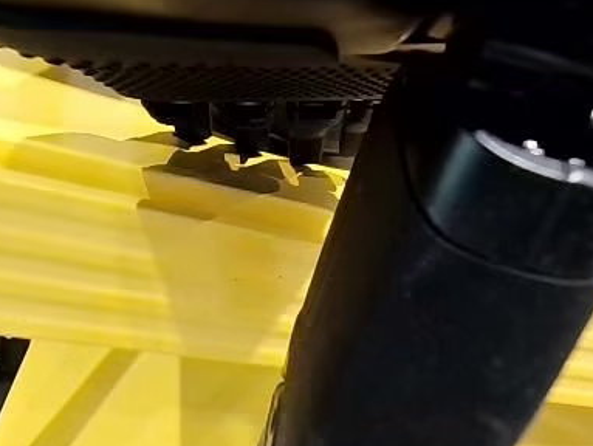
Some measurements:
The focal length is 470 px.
**Question:** What's the range from the camera to point [195, 70]?
Options: 161mm | 74mm
**Answer:** 74mm

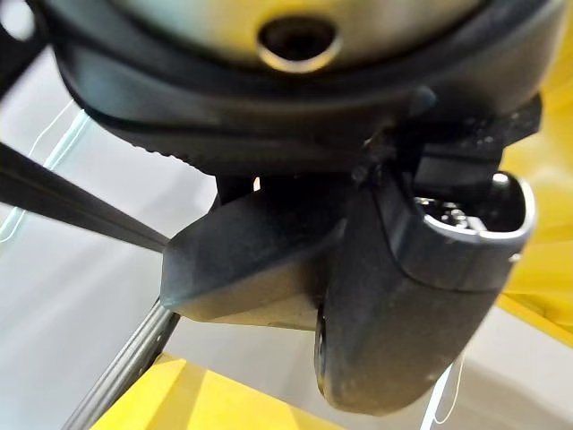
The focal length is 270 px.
**Question:** What's the range from the camera to point [320, 247]?
Options: 40mm | 83mm
**Answer:** 83mm

